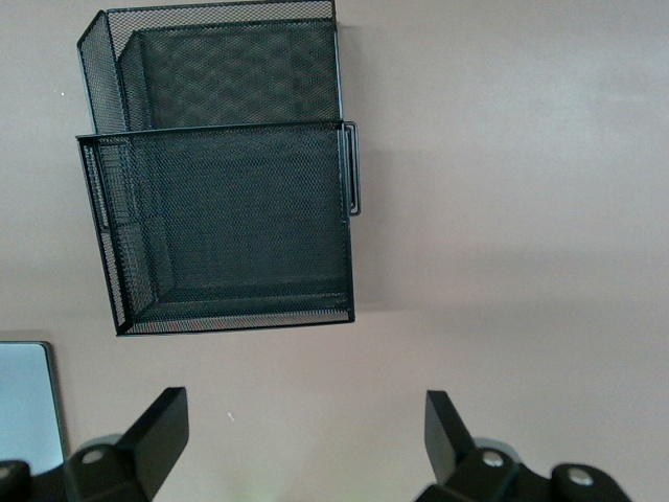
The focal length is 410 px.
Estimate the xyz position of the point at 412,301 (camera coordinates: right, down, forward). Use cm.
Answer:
(10.5, 6.9, 56.7)

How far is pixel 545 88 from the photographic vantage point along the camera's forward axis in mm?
507

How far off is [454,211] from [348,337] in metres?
0.23

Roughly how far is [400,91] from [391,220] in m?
0.16

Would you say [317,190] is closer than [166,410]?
No

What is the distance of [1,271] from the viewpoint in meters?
0.55

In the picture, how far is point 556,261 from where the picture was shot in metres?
0.56

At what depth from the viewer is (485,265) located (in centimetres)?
55.6

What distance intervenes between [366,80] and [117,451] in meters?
0.49

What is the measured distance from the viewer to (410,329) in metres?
0.58

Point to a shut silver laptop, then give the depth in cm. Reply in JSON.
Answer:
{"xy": [22, 403], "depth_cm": 59.1}

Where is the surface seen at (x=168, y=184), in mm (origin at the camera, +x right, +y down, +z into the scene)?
(-218, -88, 522)

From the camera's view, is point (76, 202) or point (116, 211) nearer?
point (116, 211)

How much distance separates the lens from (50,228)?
54.1 cm

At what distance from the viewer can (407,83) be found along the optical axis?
1.658ft

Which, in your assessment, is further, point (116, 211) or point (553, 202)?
point (553, 202)

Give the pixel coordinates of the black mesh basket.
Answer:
[226,209]

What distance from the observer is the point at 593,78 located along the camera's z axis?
19.89 inches

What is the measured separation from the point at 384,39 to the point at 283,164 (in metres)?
0.20
